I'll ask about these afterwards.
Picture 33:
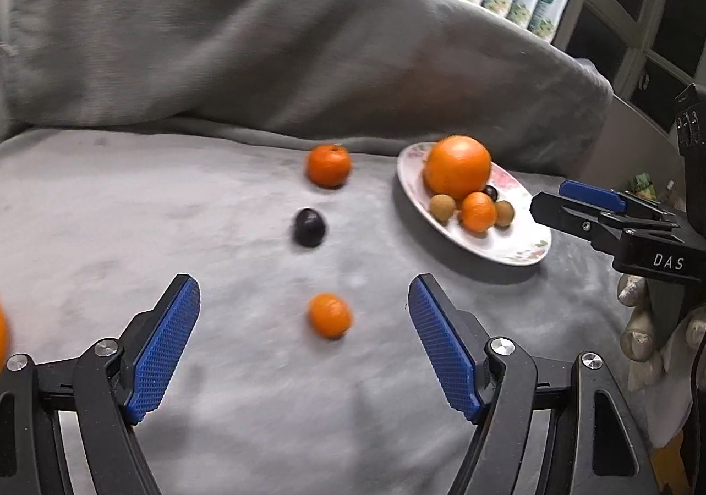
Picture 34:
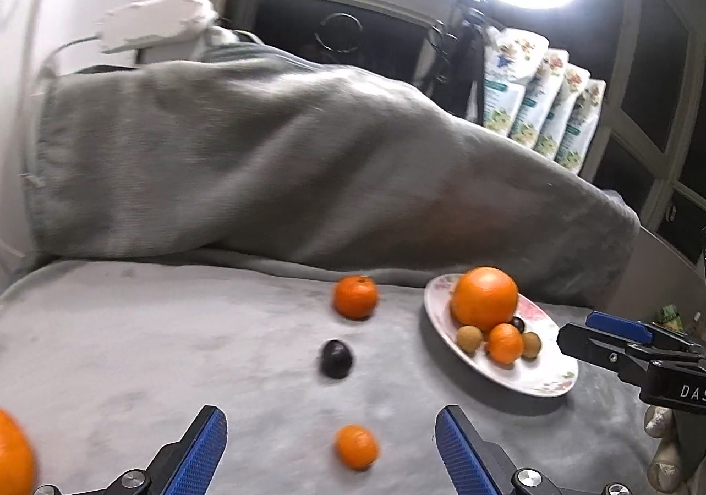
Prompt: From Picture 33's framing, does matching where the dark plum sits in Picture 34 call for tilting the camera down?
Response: no

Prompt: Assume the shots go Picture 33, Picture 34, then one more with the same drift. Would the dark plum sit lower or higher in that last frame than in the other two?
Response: lower

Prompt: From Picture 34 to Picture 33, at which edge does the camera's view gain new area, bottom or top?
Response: bottom

